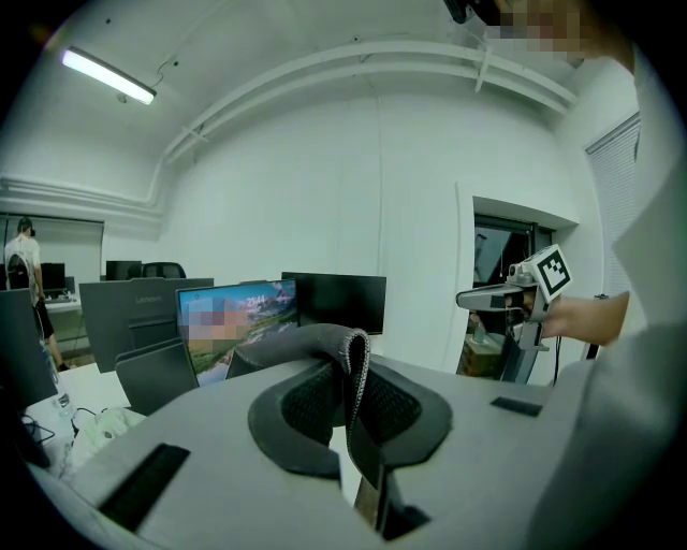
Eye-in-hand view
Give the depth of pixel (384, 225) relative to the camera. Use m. 1.004
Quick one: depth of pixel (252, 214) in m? 1.313
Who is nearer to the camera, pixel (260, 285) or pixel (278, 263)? pixel (260, 285)
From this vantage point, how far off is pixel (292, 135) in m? 1.204
